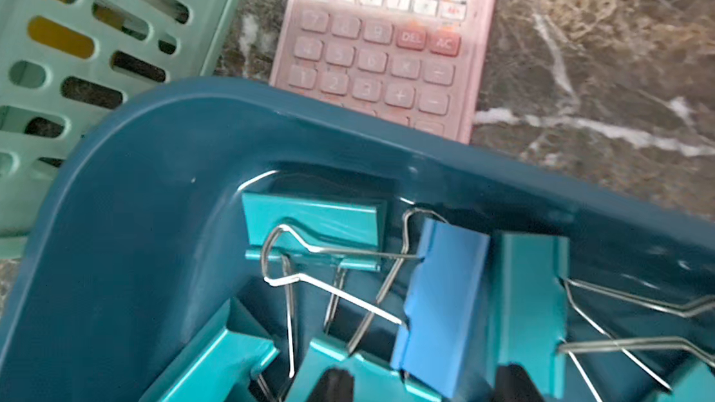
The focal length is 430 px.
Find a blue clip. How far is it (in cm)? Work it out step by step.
Location: (429, 350)
Endpoints: (405, 300), (473, 316)
Size in pixels = √((473 - 405)² + (316 - 300)²) = 70 px
Physical size ≈ 2.4 cm
Distance from the camera = focal length × physical size / size in pixels = 430 × 2.4 / 70 = 14.7 cm
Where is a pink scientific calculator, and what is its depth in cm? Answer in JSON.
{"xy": [381, 47], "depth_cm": 16.6}
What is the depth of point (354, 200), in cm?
16.1
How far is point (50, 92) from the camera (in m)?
0.125
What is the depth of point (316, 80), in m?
0.167
